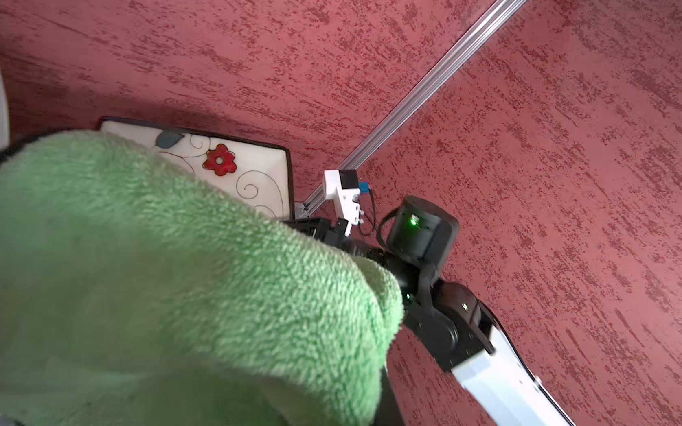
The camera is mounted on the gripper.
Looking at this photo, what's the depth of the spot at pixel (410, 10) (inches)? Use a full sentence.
Seen from the camera, the spot at pixel (410, 10) lies at a depth of 19.7 in.

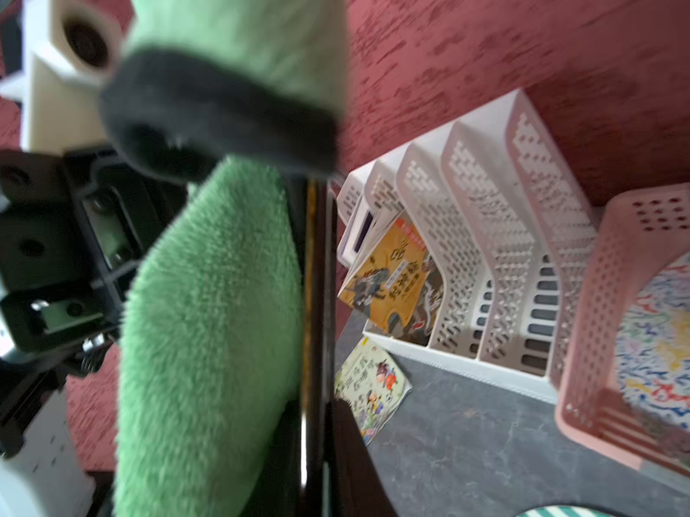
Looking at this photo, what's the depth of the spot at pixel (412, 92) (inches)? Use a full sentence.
Seen from the camera, the spot at pixel (412, 92) lies at a depth of 20.1 in.

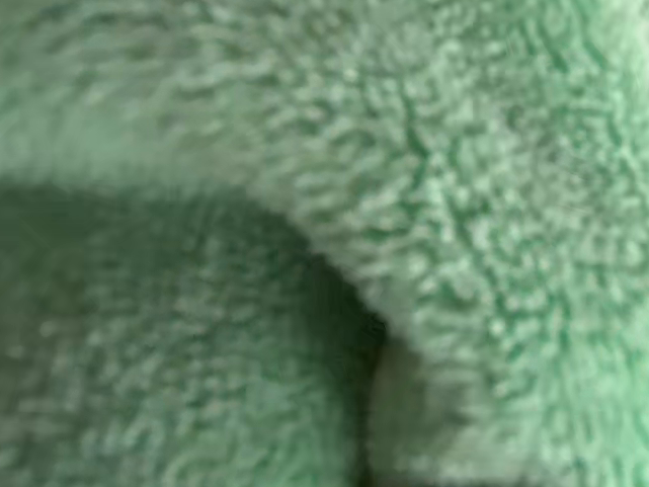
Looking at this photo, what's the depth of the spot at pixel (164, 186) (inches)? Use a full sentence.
Seen from the camera, the spot at pixel (164, 186) lies at a depth of 2.2 in.

